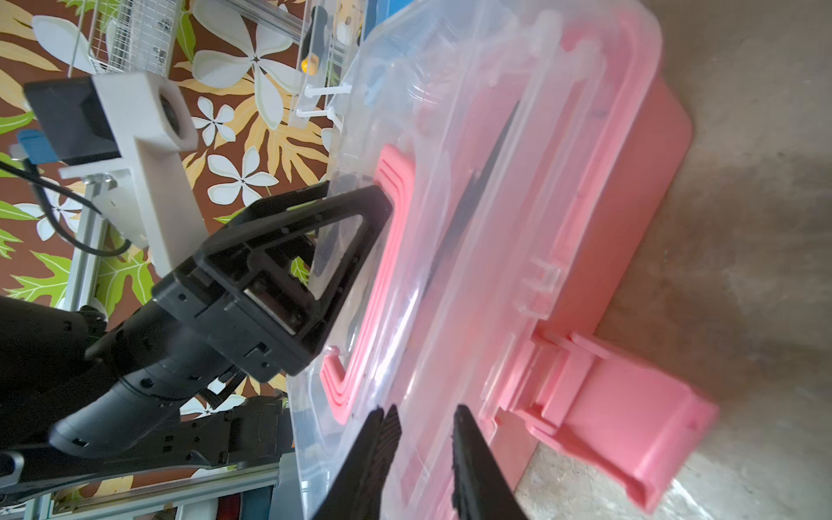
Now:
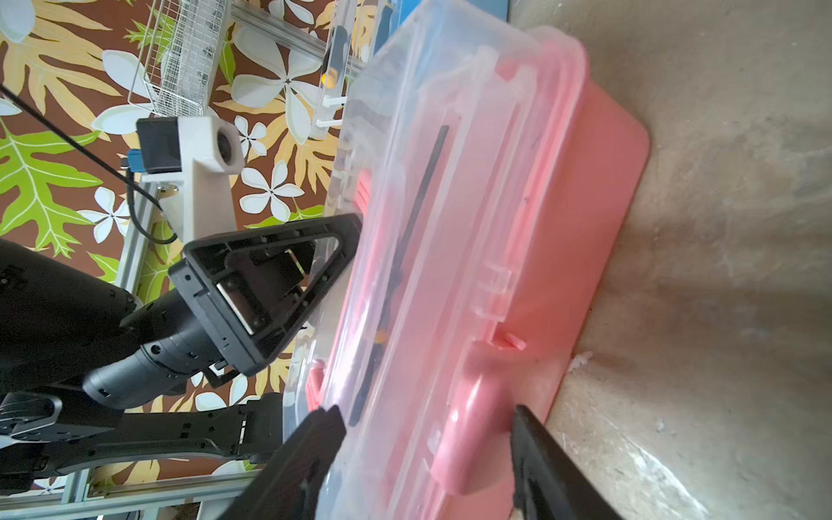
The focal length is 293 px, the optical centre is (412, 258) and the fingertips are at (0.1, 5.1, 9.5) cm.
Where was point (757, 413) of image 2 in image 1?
[762, 432]
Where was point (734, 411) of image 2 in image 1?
[741, 429]
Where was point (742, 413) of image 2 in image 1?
[748, 431]
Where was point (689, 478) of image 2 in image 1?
[696, 489]
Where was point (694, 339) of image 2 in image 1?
[702, 360]
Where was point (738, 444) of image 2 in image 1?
[743, 460]
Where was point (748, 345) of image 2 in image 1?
[754, 369]
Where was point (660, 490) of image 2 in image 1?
[667, 498]
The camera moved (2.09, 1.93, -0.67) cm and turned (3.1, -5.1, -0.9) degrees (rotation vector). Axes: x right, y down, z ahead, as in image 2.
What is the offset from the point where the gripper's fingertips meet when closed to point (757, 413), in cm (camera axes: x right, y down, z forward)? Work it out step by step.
Match in image 1: (762, 432)
Lens distortion: small
With the camera's turn undone = (762, 432) rotated by (-3.1, 5.1, 0.9) degrees = (846, 485)
Parallax in x = 846 − 757 = 89 px
Pixels from centre = 846 − 412 = 434 px
Depth = (focal length × move right − pixels from centre × move ahead) / parallax = (293 × 2.09 − 434 × (-0.67)) / 89 = (612.37 − (-290.78)) / 89 = 903.15 / 89 = 10.1 cm
Right of the camera ≈ 12.0 cm
Down from the camera ≈ 5.0 cm
Offset = (right, down, depth) − fingertips = (12.0, 5.0, 10.1) − (0.1, 5.1, 9.5) = (11.9, -0.1, 0.6) cm
If I closed now, would that point be between the fingertips? no
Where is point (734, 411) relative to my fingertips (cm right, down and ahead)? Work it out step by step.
Match in image 1: (741, 429)
Lens distortion: small
With the camera's turn undone = (741, 429) rotated by (-3.1, 5.1, 0.9) degrees = (818, 479)
Parallax in x = 818 − 734 = 84 px
Pixels from centre = 818 − 412 = 406 px
Depth = (focal length × move right − pixels from centre × move ahead) / parallax = (293 × 2.09 − 406 × (-0.67)) / 84 = (612.37 − (-272.02)) / 84 = 884.39 / 84 = 10.5 cm
Right of the camera ≈ 11.6 cm
Down from the camera ≈ 5.1 cm
Offset = (right, down, depth) − fingertips = (11.6, 5.1, 10.5) − (0.1, 5.1, 9.5) = (11.5, 0.0, 1.0) cm
If I closed now, would that point be between the fingertips? no
